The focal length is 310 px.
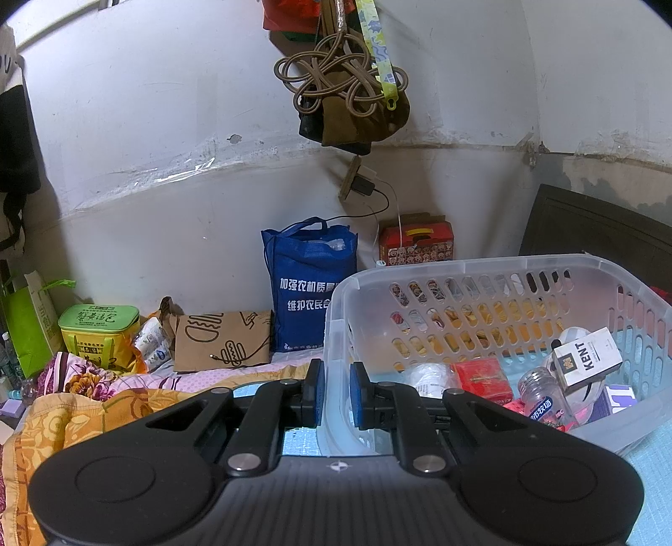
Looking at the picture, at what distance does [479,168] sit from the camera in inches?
38.88

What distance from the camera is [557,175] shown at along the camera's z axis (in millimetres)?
958

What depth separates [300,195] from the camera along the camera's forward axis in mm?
886

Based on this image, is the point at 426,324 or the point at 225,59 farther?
the point at 225,59

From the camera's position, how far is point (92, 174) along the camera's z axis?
26.57 inches

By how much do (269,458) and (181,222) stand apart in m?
0.912

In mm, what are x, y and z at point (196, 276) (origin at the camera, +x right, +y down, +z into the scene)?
(-429, -68, 897)

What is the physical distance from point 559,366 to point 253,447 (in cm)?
23.8

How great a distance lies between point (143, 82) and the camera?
614 millimetres

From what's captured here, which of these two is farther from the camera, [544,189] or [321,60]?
[544,189]

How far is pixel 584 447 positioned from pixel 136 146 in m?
1.017

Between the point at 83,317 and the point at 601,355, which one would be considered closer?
the point at 601,355

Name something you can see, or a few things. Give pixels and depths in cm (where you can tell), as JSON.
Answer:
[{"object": "clear plastic basket", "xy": [462, 269]}, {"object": "red box", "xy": [416, 246], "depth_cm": 99.8}, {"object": "brown paper bag", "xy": [223, 342], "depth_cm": 89.2}, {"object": "white wad", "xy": [429, 376], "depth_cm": 24.4}, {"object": "small clear bottle", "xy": [544, 399]}, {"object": "white KENT box", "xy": [586, 357], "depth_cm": 18.9}]

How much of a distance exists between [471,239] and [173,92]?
1.128 meters

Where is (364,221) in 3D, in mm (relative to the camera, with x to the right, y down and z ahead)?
(89, -243, 971)

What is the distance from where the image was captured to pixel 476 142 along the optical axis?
3.098ft

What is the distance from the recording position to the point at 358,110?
23.95 inches

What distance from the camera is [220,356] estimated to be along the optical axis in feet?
2.845
